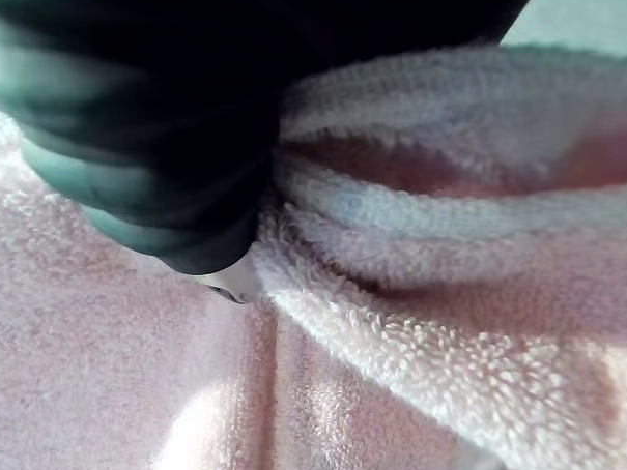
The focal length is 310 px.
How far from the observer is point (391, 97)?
0.254 feet

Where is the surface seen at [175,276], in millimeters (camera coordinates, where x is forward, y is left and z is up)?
(106, 47, -14)

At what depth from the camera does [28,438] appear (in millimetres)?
99

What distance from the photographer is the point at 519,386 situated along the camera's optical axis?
0.249 feet

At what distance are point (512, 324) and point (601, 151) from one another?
56 millimetres

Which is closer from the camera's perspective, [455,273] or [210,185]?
[210,185]

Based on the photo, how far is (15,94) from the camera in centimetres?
4.2

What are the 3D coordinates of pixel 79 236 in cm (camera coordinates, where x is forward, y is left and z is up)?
(9.5, 7.2, -0.1)

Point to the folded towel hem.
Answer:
[455, 349]

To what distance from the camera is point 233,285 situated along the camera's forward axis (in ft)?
0.26

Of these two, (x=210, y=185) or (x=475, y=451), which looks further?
(x=475, y=451)

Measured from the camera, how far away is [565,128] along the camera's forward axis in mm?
89

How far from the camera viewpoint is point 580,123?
8.8 centimetres

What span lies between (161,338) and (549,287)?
0.396ft

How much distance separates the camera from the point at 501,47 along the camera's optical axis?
8.1 cm

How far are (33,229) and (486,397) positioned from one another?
0.442ft

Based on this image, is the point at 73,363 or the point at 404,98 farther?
the point at 73,363

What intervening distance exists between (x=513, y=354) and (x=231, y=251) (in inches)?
2.93
